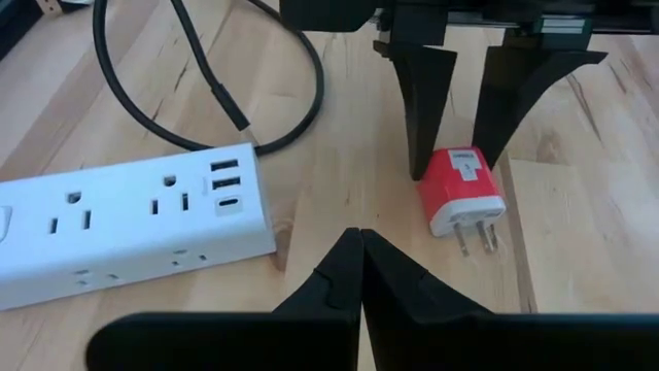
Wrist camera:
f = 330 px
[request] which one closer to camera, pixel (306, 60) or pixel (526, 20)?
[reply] Pixel (526, 20).
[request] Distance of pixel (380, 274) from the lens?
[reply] 7.7 centimeters.
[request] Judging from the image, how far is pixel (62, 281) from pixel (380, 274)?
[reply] 14.5 centimeters.
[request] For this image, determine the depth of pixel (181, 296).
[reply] 16.3 centimeters.
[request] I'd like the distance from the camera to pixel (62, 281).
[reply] 14.3 centimeters.
